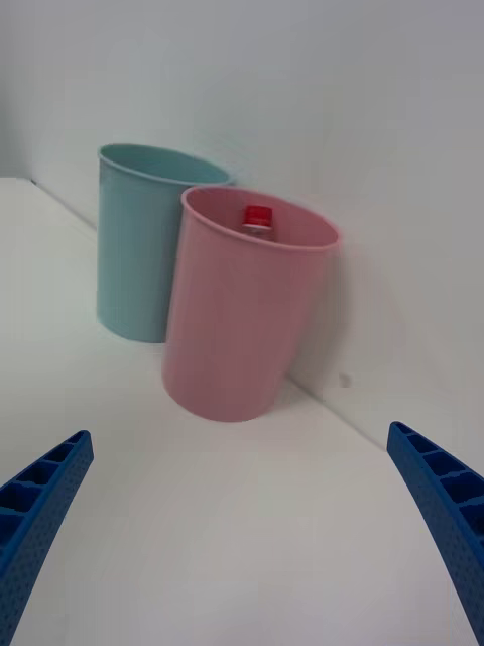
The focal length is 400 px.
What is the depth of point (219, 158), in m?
0.54
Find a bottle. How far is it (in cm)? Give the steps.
Location: (259, 223)
Opposite edges: (244, 220), (272, 224)
Apparent size = √((272 - 244)² + (224 - 220)²) = 28 px
True size ≈ 3.4 cm
Distance = focal length · true size / apparent size = 400 · 3.4 / 28 = 48.6 cm
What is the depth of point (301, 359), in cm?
53.7
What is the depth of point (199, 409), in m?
0.46
